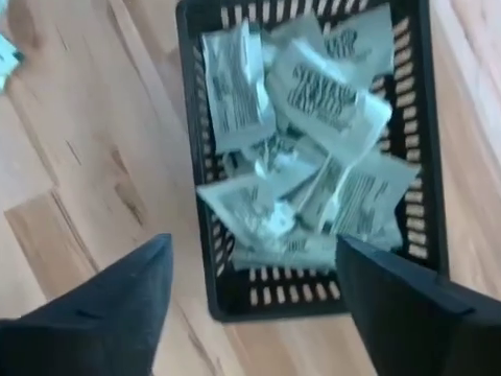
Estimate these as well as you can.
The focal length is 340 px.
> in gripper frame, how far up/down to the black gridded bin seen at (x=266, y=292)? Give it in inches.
2.3 down
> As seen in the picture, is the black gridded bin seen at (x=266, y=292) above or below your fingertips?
below
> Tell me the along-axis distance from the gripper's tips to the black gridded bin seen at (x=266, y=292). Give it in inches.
2.0
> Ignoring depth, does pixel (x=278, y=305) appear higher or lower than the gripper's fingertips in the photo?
lower
